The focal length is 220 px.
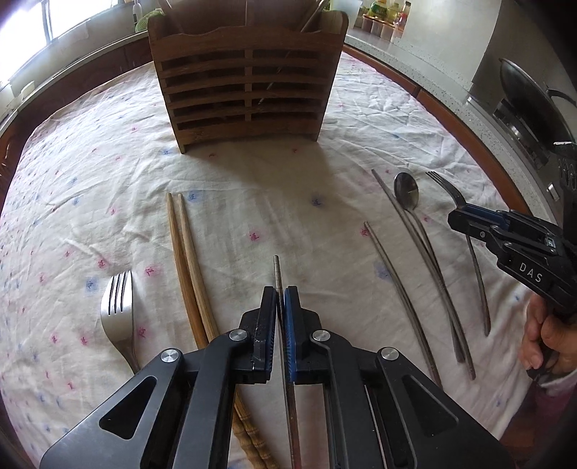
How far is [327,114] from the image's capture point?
9.50 inches

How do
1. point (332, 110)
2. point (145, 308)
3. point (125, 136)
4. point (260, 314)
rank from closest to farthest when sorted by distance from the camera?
point (260, 314) → point (145, 308) → point (125, 136) → point (332, 110)

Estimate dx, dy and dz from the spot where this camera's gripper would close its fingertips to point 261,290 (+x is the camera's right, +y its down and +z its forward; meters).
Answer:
(-0.010, -0.001, 0.007)

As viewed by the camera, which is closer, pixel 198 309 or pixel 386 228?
pixel 198 309

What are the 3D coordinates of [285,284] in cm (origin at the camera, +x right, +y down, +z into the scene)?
(0.5, 3.1, 14.1)

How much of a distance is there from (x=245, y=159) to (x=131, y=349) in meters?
0.176

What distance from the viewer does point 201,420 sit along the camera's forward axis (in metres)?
0.037

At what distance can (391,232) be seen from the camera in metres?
0.167

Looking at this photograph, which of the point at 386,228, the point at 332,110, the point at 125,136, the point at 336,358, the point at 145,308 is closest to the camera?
the point at 336,358

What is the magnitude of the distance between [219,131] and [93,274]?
0.164 meters

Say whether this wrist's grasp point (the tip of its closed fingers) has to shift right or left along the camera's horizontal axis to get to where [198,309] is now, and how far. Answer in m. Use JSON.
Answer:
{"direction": "left", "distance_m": 0.049}

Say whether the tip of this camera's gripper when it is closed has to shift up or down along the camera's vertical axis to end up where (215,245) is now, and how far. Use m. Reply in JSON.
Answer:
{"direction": "up", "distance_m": 0.029}

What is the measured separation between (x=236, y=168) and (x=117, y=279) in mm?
132

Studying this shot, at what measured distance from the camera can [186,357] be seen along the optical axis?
0.064 metres

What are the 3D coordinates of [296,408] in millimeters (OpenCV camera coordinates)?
(11, 103, 104)

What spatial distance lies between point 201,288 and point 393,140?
10.42 inches

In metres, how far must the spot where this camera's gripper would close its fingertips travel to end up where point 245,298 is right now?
0.020

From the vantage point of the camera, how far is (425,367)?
116mm

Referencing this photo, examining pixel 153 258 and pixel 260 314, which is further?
pixel 153 258

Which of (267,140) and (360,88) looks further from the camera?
(360,88)

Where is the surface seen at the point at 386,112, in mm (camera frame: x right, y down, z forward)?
(163, -186, 266)

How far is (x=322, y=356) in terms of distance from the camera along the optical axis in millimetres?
68

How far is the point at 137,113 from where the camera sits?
227 mm

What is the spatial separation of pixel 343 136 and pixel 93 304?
28.3cm

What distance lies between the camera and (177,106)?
14.8cm

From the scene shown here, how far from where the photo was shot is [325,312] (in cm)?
13.4

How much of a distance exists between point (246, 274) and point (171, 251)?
0.184 feet
